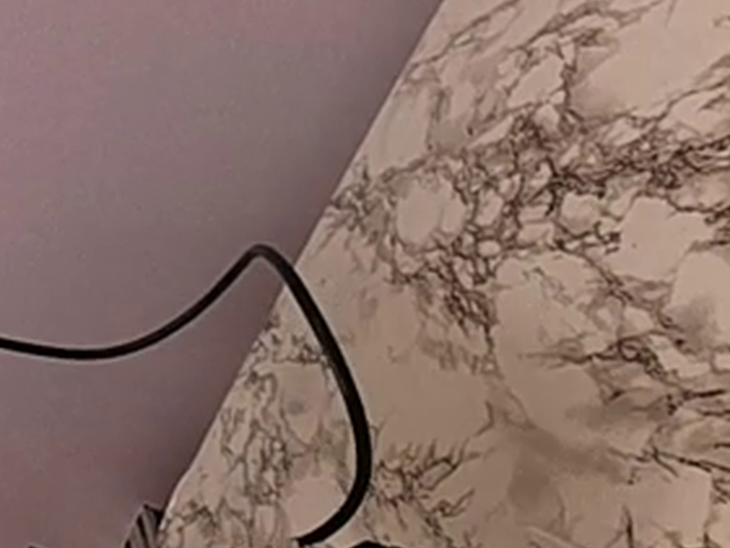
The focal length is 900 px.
<question>The surface at (x=97, y=198) is how far from the camera?</question>
<answer>797 millimeters</answer>
<question>distance camera the surface at (x=671, y=531)</question>
<answer>299 millimeters</answer>
<question>Which is nearer in depth, the surface at (x=554, y=180) or the surface at (x=74, y=45)?</question>
<answer>the surface at (x=554, y=180)</answer>
<question>is the camera less than 2000 millimeters away from the surface at (x=198, y=499)
(yes/no)</question>
<answer>yes</answer>
<question>How far off is the surface at (x=526, y=307) from whoever took this picture?</question>
<answer>453 millimeters</answer>
<question>distance from the surface at (x=74, y=45) to the surface at (x=671, y=531)?</question>
<answer>677 millimeters</answer>
<question>the depth at the surface at (x=720, y=383)?</question>
<answer>314 millimeters</answer>
